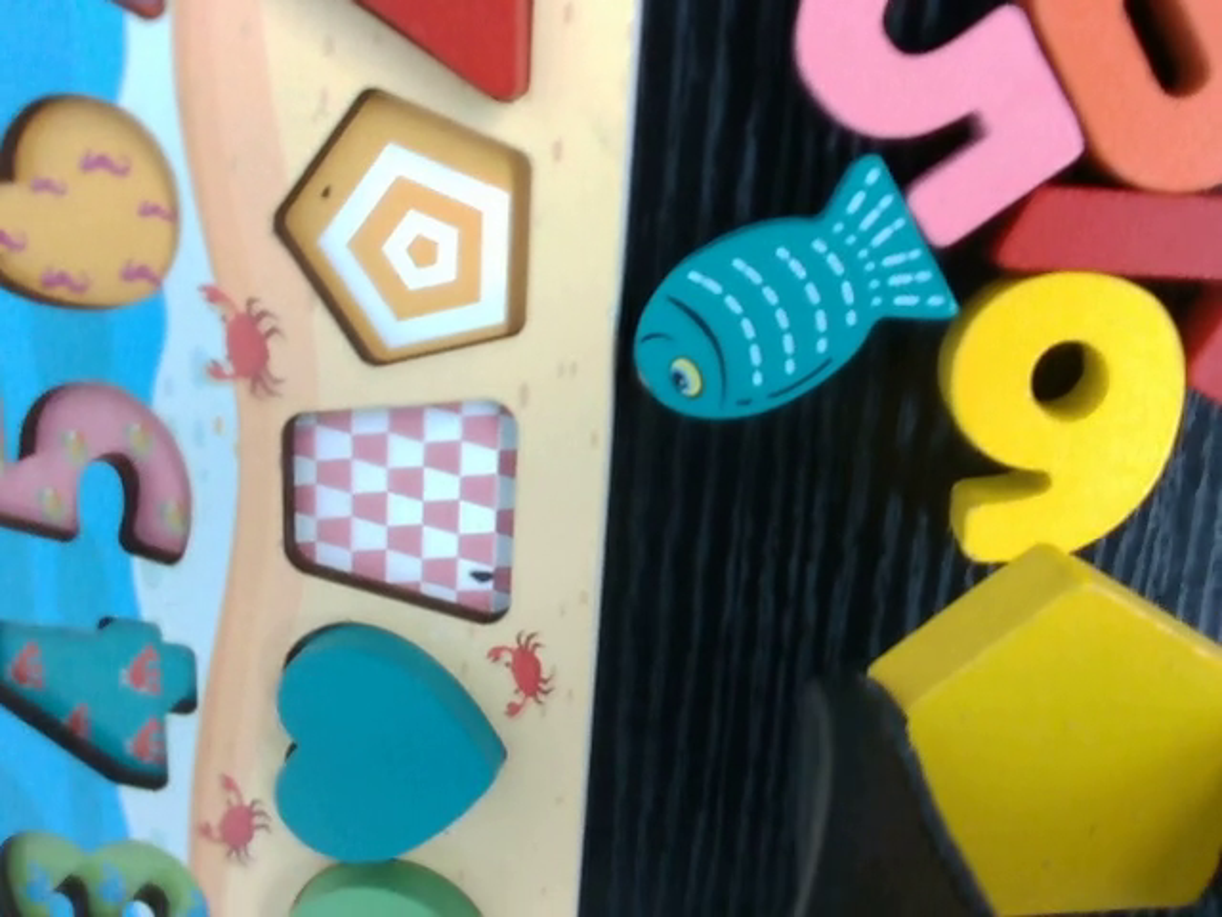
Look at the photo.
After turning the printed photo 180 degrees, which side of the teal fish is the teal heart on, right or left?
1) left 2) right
2
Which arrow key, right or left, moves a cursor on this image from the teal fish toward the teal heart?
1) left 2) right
1
